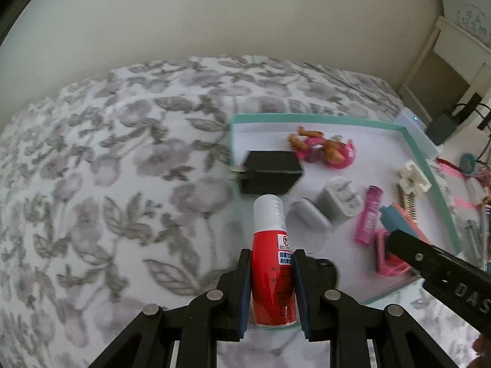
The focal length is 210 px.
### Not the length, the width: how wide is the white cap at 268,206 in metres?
0.018 m

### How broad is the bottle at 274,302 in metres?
0.021 m

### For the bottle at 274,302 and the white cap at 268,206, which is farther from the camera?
the white cap

